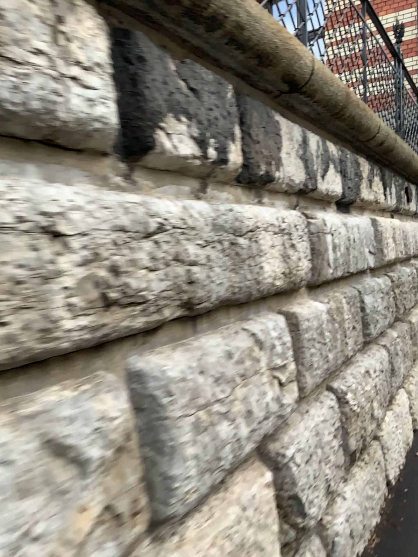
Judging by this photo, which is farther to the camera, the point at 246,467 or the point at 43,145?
the point at 246,467

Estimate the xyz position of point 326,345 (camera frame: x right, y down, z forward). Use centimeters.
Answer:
(56, 35, 220)

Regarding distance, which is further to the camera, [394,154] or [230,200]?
[394,154]

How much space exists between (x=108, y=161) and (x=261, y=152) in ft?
2.71

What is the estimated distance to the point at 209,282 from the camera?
1331 mm

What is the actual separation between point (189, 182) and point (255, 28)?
1.74 feet

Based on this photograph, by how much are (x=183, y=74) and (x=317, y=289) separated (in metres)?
1.35

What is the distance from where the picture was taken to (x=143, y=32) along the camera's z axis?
125 cm

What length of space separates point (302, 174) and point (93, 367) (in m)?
1.49

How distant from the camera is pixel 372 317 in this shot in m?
2.98

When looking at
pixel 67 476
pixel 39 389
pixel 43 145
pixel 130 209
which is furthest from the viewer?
pixel 130 209

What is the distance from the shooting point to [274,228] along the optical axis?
176 centimetres

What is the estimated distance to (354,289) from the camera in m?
2.68

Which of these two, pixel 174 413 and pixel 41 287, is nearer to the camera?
pixel 41 287

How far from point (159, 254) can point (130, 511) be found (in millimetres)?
567

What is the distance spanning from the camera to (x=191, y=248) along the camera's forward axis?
1270 millimetres

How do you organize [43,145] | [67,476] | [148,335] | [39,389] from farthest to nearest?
[148,335] → [43,145] → [39,389] → [67,476]

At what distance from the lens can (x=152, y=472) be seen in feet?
3.57

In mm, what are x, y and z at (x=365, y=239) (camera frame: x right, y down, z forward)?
(948, -199, 2797)

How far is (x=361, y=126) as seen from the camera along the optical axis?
275cm

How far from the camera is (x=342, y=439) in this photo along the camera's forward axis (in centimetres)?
222

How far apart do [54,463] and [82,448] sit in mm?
73

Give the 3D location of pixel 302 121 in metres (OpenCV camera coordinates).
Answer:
(0.47, -0.74, 2.29)
